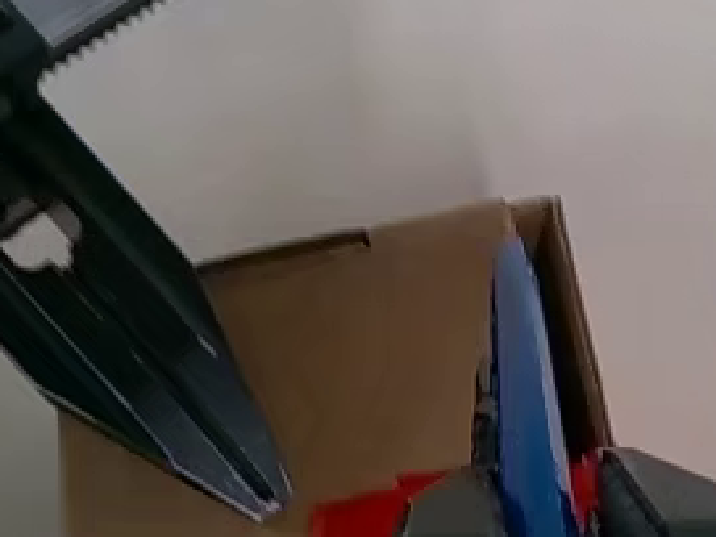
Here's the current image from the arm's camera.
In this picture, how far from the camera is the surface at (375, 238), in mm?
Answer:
189 mm
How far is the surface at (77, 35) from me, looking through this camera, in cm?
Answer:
16.7 cm
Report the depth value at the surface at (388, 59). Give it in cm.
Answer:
30.7 cm
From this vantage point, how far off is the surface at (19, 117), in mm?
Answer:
166 mm
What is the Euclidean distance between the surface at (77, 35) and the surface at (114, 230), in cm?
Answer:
3.0 cm
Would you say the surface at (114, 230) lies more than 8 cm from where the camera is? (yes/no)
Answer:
yes
